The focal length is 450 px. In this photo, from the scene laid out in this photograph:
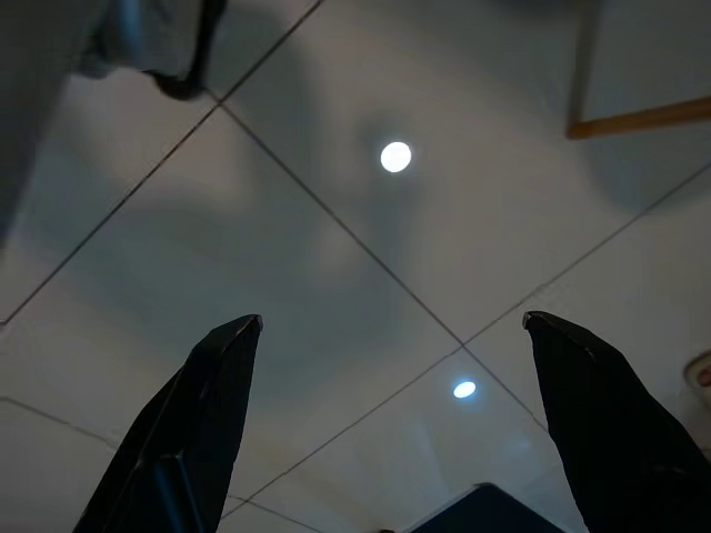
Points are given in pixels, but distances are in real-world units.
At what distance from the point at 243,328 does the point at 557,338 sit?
0.229 feet

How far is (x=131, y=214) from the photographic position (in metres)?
0.607

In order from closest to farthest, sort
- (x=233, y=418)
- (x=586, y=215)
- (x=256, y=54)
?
(x=233, y=418), (x=256, y=54), (x=586, y=215)

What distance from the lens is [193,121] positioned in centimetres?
56.9

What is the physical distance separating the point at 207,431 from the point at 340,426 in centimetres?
83.1

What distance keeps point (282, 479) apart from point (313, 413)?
175 millimetres

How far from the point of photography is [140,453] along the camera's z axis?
6.7cm

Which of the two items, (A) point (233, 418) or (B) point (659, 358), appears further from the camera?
(B) point (659, 358)

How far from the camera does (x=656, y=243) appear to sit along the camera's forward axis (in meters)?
0.821

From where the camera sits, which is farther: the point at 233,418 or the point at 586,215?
the point at 586,215

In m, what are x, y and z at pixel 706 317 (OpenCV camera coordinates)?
(0.691, 0.110, 0.880)

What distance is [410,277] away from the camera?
2.460 feet

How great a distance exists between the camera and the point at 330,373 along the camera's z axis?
2.653 ft

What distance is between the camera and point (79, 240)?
61.8 cm

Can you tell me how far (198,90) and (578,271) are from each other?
0.695m

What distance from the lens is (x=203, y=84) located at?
554 mm

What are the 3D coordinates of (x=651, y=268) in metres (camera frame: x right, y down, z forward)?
(0.553, 0.013, 0.834)

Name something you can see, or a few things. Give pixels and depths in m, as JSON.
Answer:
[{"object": "tiled floor", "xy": [367, 223], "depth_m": 0.682}]
